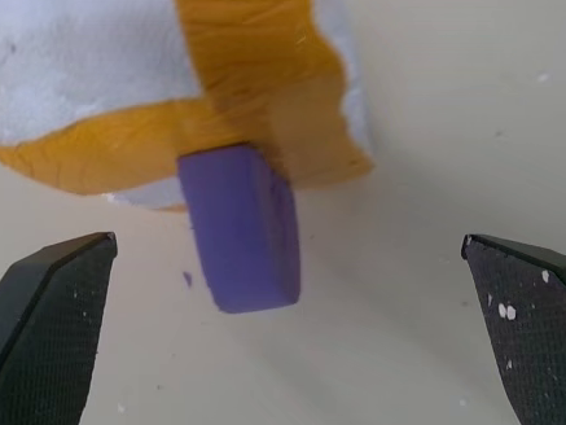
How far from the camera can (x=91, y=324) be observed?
0.285 ft

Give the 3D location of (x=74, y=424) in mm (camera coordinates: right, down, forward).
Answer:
(-32, 33, 77)

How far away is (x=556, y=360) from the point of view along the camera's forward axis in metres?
0.08

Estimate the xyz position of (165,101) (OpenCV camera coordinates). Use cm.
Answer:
(-2.6, -2.5, 11.2)

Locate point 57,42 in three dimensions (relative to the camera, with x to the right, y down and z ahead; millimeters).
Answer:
(-49, -37, 107)

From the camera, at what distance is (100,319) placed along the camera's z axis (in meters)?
0.09

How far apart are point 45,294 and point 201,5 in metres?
0.06

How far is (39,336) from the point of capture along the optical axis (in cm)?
6.7

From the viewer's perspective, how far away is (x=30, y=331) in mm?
64

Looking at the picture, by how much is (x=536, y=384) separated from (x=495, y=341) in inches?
0.53

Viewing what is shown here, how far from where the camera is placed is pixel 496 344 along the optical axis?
9.6 cm

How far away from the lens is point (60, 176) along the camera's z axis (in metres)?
0.14

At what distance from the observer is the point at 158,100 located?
0.11 metres

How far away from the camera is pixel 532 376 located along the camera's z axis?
0.08 metres
